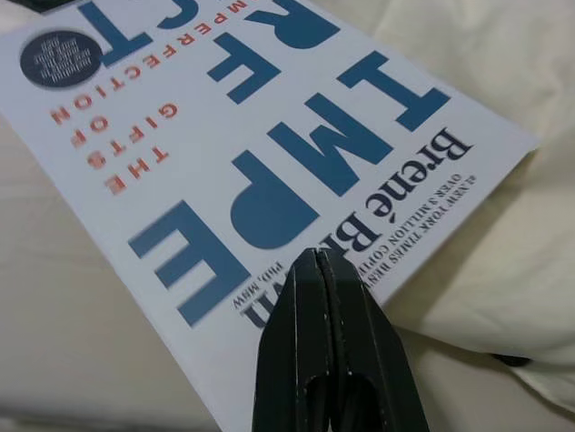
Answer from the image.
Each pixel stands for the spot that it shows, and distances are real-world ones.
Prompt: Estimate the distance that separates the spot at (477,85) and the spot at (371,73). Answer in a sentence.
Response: The spot at (477,85) and the spot at (371,73) sit about 42 mm from each other.

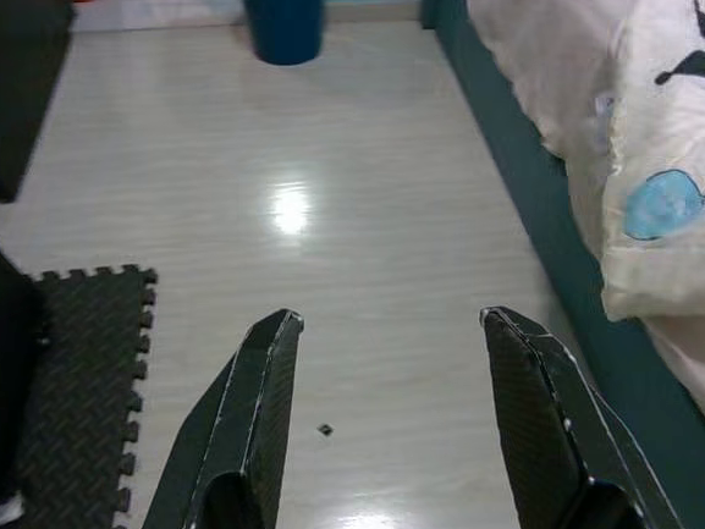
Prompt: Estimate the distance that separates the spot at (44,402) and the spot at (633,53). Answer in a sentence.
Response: The spot at (44,402) and the spot at (633,53) sit about 1053 mm from each other.

